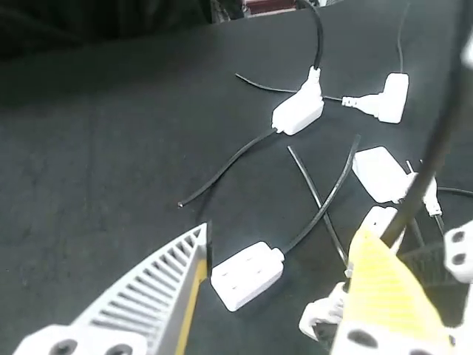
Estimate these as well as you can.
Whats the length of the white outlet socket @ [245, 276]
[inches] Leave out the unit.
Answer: 2.2
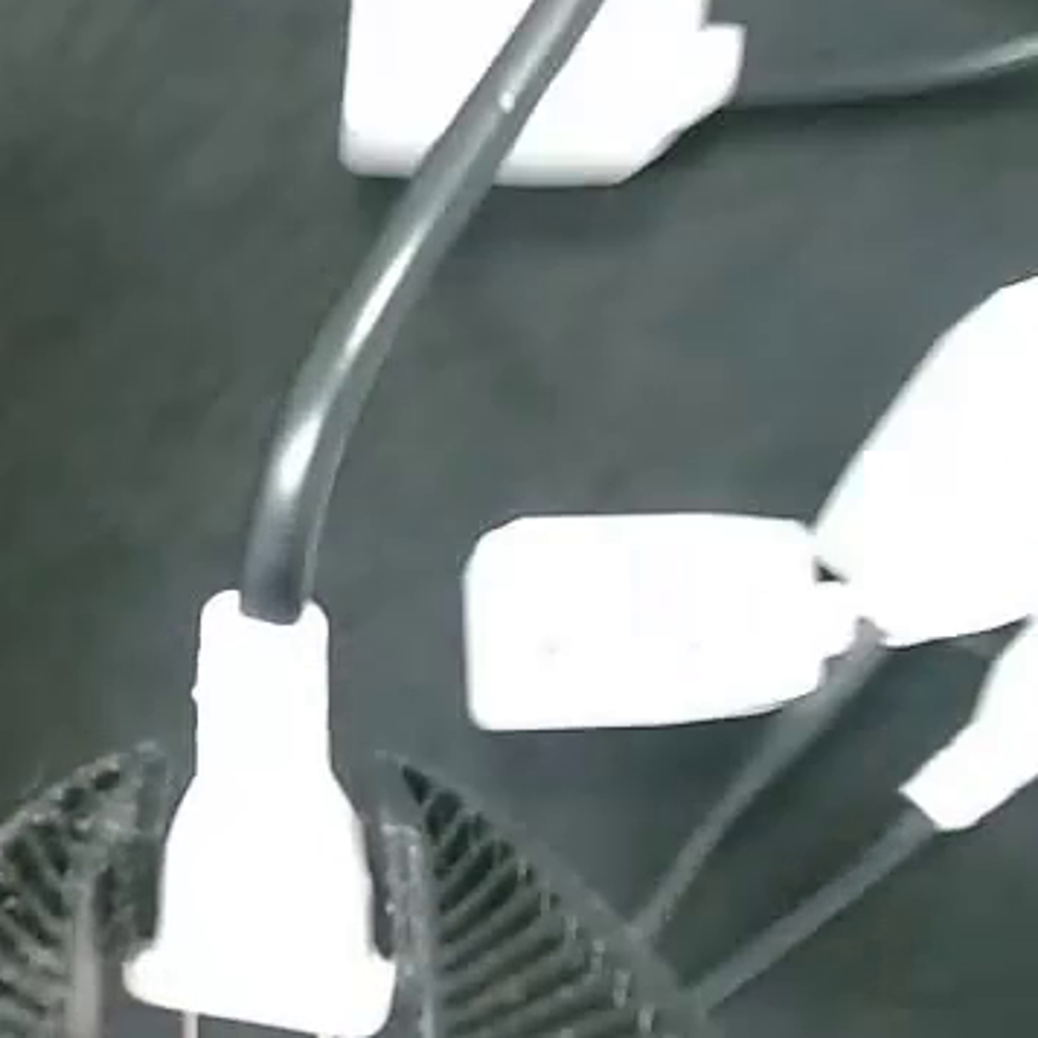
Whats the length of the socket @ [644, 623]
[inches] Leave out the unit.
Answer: 2.2
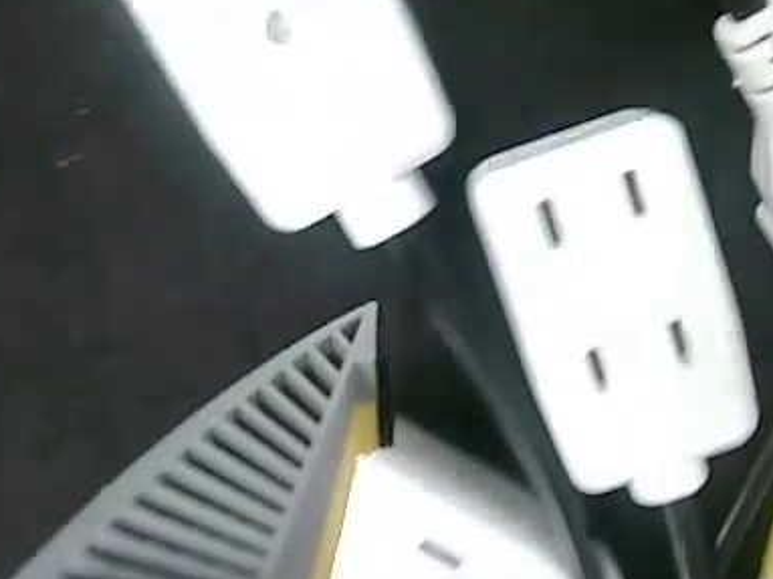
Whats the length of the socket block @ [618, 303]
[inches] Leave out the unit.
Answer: 2.0
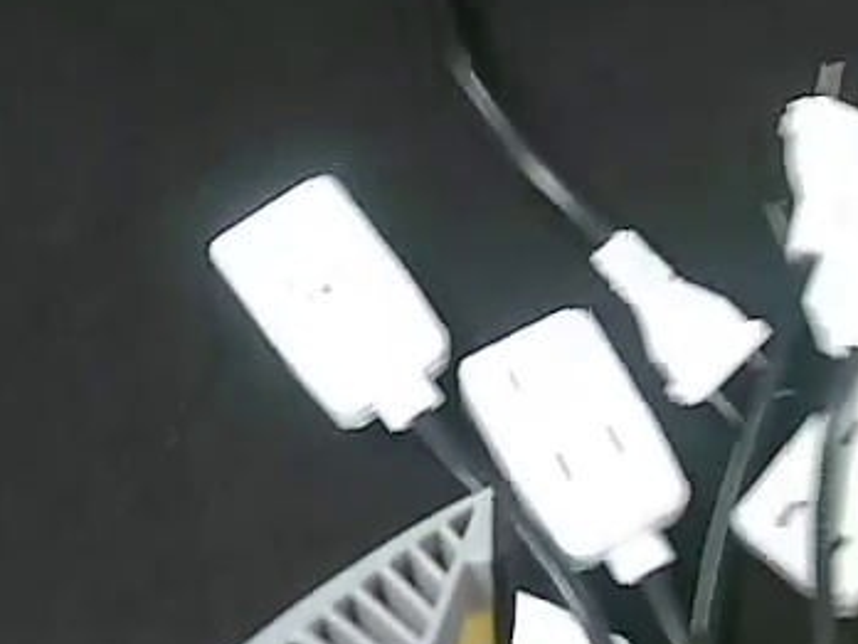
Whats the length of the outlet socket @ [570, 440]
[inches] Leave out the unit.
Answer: 2.2
